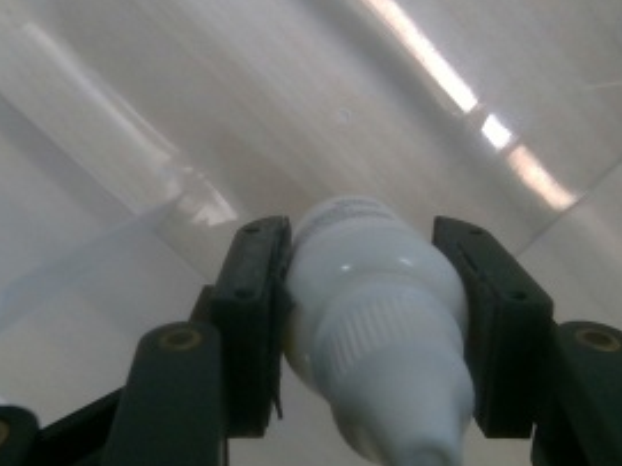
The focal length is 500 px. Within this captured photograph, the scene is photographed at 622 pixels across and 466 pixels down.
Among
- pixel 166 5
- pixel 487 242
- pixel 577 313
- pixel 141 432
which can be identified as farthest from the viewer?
pixel 577 313

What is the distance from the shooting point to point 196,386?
2.40 inches

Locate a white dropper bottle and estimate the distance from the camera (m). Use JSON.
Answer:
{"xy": [375, 336], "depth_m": 0.069}

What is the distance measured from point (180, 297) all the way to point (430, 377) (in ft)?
0.406

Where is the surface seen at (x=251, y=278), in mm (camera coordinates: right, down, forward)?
(-10, 7, 81)

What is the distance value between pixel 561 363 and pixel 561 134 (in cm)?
11.3

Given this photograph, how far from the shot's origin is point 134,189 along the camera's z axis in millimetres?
162

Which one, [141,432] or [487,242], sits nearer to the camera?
[141,432]

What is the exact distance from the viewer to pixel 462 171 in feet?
0.526

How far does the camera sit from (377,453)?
0.205 ft

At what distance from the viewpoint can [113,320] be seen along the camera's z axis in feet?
0.572

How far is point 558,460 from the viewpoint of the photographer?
0.220 ft

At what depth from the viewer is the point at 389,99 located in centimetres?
15.5

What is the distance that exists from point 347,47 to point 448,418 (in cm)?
12.0

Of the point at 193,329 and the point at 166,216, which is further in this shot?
the point at 166,216

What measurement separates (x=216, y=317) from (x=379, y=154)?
0.324ft

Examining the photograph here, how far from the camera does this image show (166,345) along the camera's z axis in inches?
2.74

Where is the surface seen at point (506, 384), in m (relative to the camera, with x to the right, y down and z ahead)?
(0.030, 0.023, 0.076)
